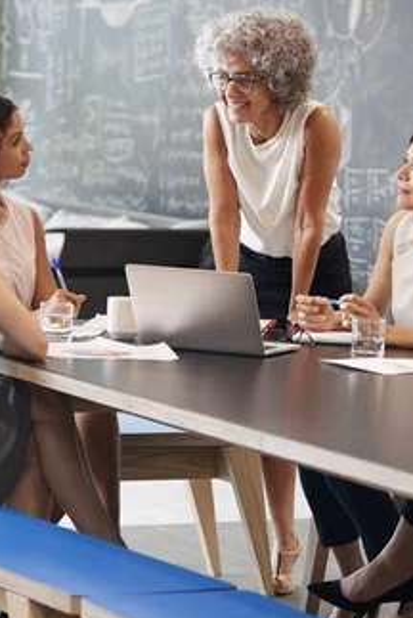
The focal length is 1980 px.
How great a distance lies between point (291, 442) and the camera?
3166 millimetres

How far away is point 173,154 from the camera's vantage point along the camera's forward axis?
997cm

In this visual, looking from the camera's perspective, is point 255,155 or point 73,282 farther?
point 73,282

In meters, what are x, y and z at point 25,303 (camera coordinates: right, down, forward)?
(-0.45, -0.01, 4.91)

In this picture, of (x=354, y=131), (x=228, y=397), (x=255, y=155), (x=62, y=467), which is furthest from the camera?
(x=354, y=131)

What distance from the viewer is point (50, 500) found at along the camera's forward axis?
14.7 feet

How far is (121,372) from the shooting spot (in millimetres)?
3945

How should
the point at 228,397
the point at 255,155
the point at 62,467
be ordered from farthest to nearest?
1. the point at 255,155
2. the point at 62,467
3. the point at 228,397

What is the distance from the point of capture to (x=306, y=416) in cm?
343

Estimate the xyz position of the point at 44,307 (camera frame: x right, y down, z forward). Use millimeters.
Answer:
(-369, -4, 4529)

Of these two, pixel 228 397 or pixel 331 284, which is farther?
pixel 331 284

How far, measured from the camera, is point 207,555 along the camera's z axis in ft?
17.8

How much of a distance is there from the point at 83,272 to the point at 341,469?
5.86 meters

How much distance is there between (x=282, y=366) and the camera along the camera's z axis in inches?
163

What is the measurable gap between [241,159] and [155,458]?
97 centimetres

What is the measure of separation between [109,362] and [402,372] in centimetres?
60

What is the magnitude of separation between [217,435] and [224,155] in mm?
2147

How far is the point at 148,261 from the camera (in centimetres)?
892

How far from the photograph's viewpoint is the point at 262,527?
5.02 meters

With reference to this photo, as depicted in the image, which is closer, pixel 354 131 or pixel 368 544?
pixel 368 544

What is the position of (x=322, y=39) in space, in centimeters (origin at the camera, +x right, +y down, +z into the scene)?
(50, -117, 859)

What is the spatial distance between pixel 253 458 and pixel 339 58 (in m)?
3.90

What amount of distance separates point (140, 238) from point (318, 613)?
4.10m
